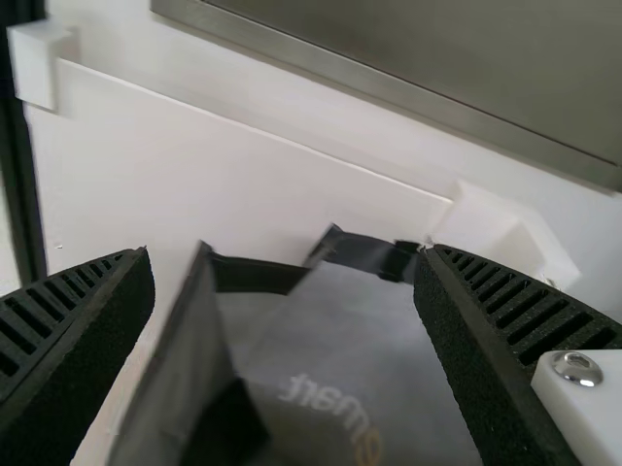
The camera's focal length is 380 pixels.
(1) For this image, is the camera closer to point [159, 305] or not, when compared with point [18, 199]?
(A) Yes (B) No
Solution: (B)
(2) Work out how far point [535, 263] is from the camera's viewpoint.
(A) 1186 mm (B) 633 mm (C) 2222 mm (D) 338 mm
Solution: (D)
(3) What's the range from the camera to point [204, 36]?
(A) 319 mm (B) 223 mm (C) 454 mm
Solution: (C)
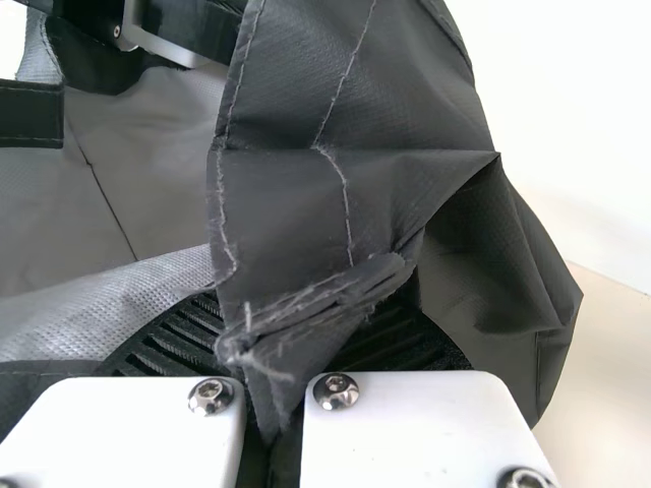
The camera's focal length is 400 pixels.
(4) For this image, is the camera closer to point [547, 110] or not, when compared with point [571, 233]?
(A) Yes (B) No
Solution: (A)
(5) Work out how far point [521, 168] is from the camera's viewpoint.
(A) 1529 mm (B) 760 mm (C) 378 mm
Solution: (C)
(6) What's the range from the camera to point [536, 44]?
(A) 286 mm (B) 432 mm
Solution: (A)
